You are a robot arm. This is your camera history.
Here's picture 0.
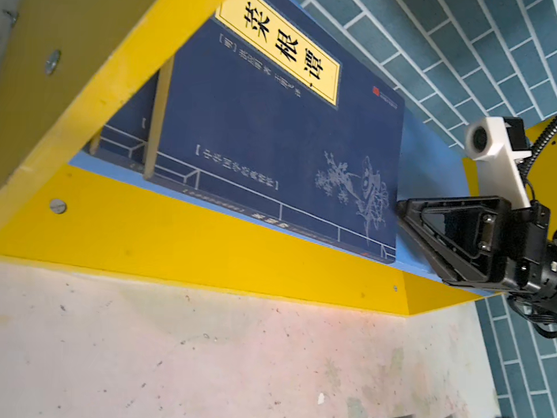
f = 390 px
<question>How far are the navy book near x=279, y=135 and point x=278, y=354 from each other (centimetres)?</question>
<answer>23.9 centimetres</answer>
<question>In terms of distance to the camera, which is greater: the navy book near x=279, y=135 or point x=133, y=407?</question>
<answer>point x=133, y=407</answer>
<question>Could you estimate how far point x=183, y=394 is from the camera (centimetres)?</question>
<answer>31.9 centimetres</answer>
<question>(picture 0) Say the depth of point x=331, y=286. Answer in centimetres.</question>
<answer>46.0 centimetres</answer>
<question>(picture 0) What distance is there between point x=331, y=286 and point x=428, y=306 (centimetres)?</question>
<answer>18.3 centimetres</answer>
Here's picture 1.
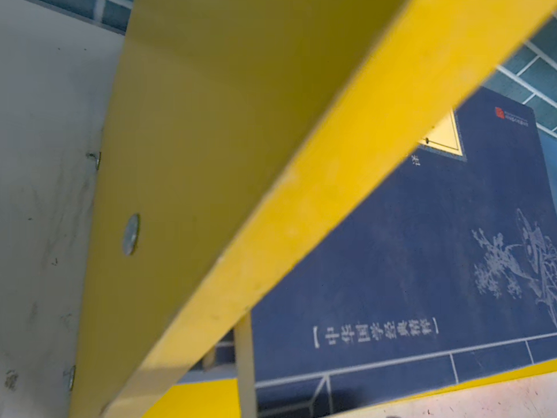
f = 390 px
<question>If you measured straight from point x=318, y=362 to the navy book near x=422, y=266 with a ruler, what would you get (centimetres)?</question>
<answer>5.3 centimetres</answer>
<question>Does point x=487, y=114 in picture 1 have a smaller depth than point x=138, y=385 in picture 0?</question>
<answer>yes</answer>
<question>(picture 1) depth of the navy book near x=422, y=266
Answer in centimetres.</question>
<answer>12.4 centimetres</answer>
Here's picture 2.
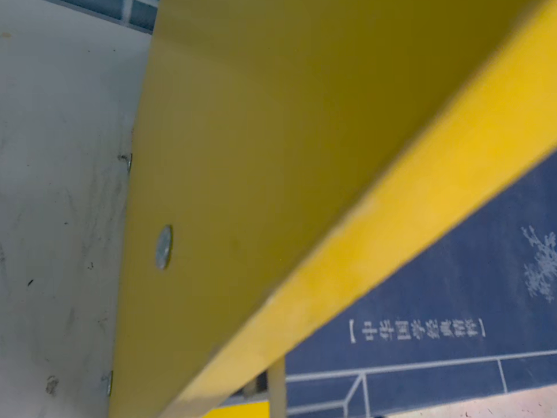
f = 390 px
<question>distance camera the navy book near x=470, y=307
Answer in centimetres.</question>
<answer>11.5 centimetres</answer>
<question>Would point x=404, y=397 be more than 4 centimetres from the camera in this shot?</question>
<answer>yes</answer>
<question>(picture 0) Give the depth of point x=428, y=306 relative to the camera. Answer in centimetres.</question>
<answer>54.1 centimetres</answer>
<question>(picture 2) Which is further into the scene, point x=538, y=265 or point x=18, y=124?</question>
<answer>point x=18, y=124</answer>
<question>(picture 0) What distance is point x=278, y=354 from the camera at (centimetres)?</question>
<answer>39.0 centimetres</answer>
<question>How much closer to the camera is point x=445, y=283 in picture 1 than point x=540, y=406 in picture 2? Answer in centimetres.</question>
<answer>18.8 centimetres</answer>
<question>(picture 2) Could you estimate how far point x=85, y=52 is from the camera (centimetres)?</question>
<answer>31.9 centimetres</answer>
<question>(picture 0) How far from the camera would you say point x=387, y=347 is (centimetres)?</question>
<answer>51.6 centimetres</answer>
